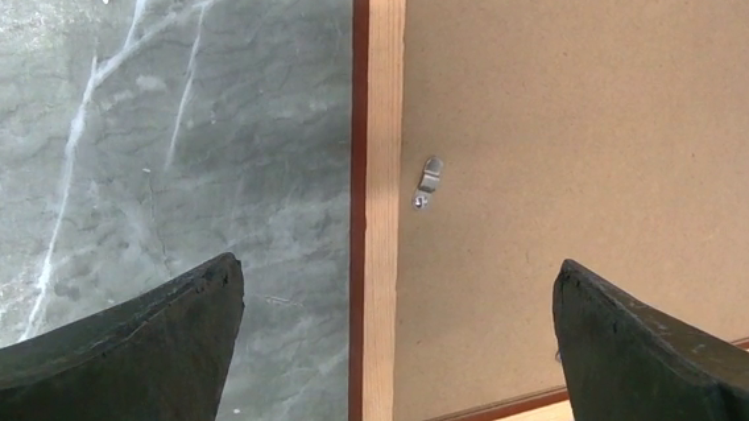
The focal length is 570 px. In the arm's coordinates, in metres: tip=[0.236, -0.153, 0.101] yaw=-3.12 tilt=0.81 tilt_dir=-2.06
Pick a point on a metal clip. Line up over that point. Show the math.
Metal clip: pixel (431, 173)
Going straight down, the gripper lands at: (300, 201)
Error right in the image ≈ 0.058 m
Error up in the image ≈ 0.009 m
Image right, in the arm's axes = (cos(yaw), sin(yaw)) = (cos(-3.12), sin(-3.12)) = (-1.000, -0.022)
Image up, in the arm's axes = (-sin(yaw), cos(yaw)) = (0.022, -1.000)
Move = error right × image right + error up × image up = 0.058 × (-1.000, -0.022) + 0.009 × (0.022, -1.000) = (-0.058, -0.010) m
Target = tip + move = (0.236, -0.153) + (-0.058, -0.010) = (0.178, -0.163) m
Length of the move = √((-0.058)² + (-0.010)²) = 0.059 m
Lined up before moving (within 0.02 m)? 0.059 ≥ 0.02, so no
